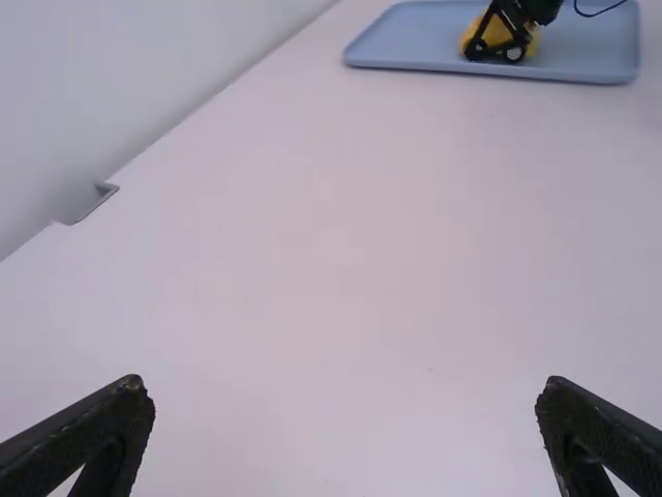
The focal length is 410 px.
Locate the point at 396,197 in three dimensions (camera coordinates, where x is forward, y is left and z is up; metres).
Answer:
(0.365, -0.051, 0.050)

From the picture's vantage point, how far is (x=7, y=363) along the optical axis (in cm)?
29.2

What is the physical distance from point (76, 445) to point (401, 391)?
197 mm

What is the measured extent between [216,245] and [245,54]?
0.429 metres

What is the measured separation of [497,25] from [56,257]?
1.813 ft

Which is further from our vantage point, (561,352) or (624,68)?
(624,68)

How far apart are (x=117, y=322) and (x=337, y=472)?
0.663 ft

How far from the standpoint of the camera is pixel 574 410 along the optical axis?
8.0cm

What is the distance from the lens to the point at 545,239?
0.309m

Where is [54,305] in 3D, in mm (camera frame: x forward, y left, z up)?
(326, 233, -44)

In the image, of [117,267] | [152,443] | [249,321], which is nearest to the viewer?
[152,443]

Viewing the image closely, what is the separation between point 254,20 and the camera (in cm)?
64.3

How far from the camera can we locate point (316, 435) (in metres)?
0.230

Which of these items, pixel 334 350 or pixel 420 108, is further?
pixel 420 108

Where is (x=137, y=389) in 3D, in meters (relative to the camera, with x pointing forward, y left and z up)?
(0.089, 0.045, -0.030)

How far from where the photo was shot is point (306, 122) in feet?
1.580

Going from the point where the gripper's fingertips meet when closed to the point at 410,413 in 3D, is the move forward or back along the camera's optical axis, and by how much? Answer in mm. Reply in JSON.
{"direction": "forward", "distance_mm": 137}

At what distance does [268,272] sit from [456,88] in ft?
1.124

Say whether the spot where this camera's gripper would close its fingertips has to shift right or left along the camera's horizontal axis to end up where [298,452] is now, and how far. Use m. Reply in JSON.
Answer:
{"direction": "left", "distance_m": 0.024}

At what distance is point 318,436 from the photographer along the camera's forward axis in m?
0.229

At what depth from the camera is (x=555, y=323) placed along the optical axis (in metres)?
0.260

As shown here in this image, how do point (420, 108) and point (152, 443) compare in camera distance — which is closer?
point (152, 443)

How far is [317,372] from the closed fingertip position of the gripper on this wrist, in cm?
16.8

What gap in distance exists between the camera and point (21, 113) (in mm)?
388

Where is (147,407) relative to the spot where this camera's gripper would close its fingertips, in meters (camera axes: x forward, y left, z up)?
(-0.001, 0.046, -0.002)

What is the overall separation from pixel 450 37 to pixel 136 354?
1.957 feet

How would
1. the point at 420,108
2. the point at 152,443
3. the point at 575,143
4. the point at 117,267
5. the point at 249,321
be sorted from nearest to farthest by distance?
the point at 152,443, the point at 249,321, the point at 117,267, the point at 575,143, the point at 420,108
